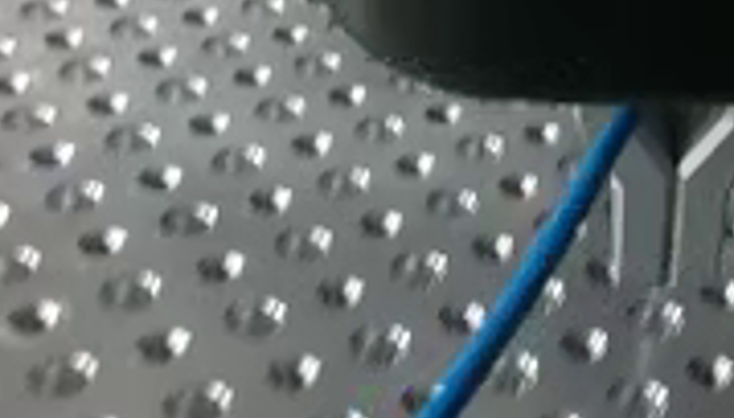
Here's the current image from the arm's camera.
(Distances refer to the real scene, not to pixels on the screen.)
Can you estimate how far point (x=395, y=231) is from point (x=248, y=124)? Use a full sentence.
Measured point to point, point (x=248, y=124) and point (x=395, y=231) are 42 millimeters apart.

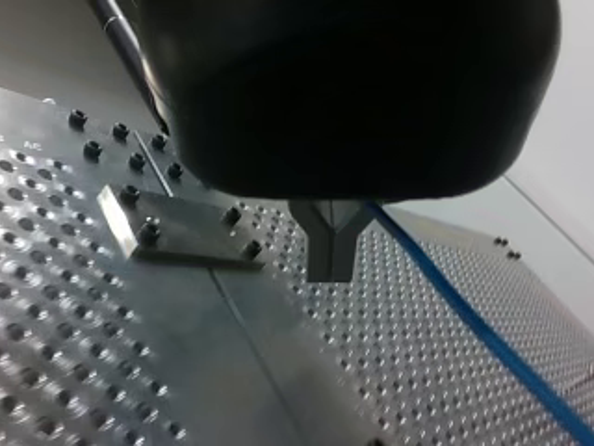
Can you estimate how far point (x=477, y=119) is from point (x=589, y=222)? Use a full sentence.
Measured point to point, point (x=589, y=222) and point (x=477, y=119) are 1376 millimeters apart.

